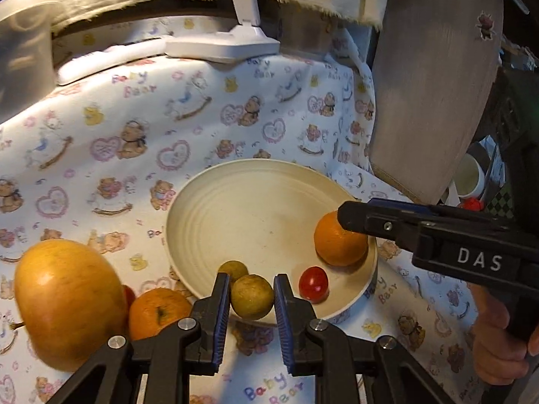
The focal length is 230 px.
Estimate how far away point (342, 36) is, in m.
0.262
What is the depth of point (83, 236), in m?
0.192
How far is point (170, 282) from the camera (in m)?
0.182
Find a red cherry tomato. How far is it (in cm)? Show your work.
Pixel: (314, 280)
Edge pixels: (298, 286), (328, 284)
Apparent span = √((328 - 298)² + (286 - 284)²) = 30 px
Real span ≈ 2.3 cm
Distance from the camera = focal length × real span / apparent span = 230 × 2.3 / 30 = 17.6 cm
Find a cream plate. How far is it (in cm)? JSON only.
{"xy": [255, 212], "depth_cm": 23.6}
